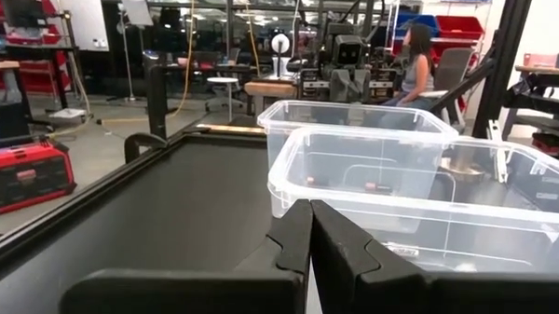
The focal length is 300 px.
From where the picture was taken, the point at (63, 149) is about 2.0 m away.
Looking through the camera, the point at (471, 156) is about 0.3 m away.
Between the point at (353, 226) and the point at (477, 11), the one lying at greater depth is the point at (477, 11).
The actual distance between the point at (353, 226) and the point at (166, 23) is close to 4.1 m.
The direct distance between the point at (63, 149) and the point at (121, 25) works out to 2.1 m.
The point at (121, 25) sits 3.5 m from the camera.
The point at (166, 23) has a depth from the camera of 3.6 m.
The distance from the camera to the point at (114, 106) is 4.0 m.
